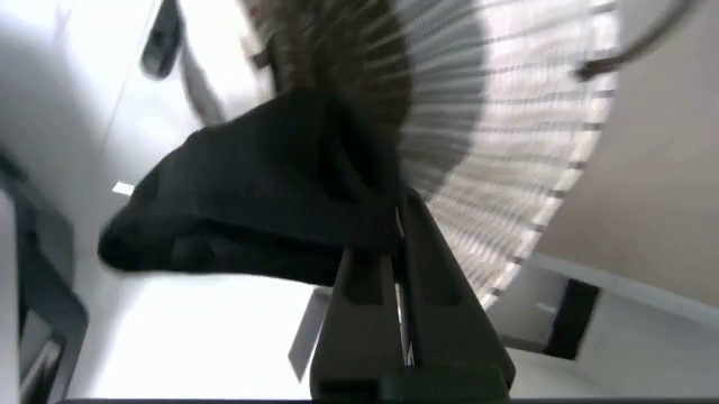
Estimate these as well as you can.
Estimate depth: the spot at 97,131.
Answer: 54.2 cm.
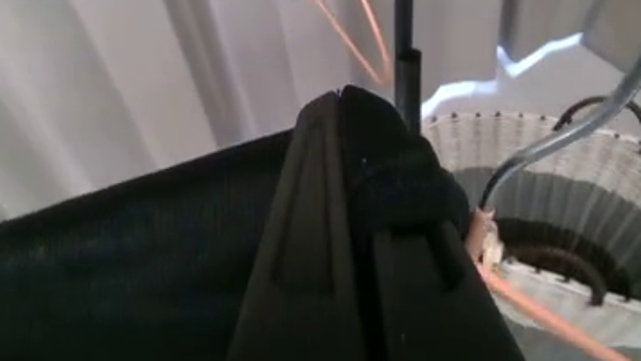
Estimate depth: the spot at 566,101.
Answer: 163.4 cm.
